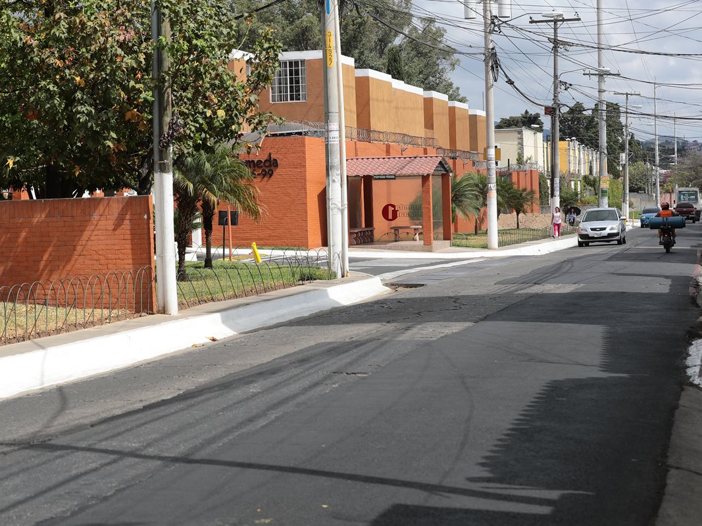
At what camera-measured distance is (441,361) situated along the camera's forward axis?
11.6 m

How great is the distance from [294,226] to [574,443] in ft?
115

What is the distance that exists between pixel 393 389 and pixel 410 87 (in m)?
53.7

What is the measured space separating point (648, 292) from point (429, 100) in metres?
49.1

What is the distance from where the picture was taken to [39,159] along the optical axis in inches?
761

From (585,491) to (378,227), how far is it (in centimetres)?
4300

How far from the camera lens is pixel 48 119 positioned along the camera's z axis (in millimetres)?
17517

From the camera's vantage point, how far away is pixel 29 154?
60.5 ft

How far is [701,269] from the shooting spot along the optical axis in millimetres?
26844

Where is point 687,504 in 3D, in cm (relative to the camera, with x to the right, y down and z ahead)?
(217, 156, 619)

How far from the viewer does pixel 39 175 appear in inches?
831

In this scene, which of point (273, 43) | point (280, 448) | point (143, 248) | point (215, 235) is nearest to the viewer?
point (280, 448)

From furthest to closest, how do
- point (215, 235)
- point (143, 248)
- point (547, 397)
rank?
1. point (215, 235)
2. point (143, 248)
3. point (547, 397)

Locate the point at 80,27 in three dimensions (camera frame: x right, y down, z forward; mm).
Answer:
(-4844, -4214, 17043)

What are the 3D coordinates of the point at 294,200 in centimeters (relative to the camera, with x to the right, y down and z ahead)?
(-249, -277, 4206)

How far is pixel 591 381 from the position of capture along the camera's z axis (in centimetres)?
1023

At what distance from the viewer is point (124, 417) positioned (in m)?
9.14

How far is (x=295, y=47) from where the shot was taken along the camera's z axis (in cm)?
7376

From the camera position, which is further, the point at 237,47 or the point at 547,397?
the point at 237,47

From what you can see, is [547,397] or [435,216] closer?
[547,397]

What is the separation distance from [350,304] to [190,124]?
17.7 feet

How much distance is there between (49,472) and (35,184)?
1584cm

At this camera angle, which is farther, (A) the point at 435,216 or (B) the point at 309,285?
(A) the point at 435,216
